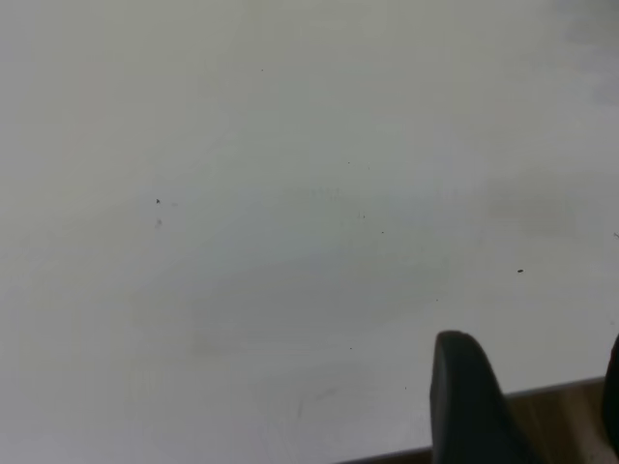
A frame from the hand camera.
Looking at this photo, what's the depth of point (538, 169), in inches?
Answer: Somewhere near 18.7 inches.
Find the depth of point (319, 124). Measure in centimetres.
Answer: Somewhere near 48.1 centimetres.
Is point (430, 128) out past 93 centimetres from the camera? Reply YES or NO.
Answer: NO
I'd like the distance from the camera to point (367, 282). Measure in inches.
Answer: Somewhere near 16.6 inches.
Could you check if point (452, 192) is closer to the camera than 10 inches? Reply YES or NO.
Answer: NO
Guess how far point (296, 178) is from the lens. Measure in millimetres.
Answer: It's about 459 millimetres away.
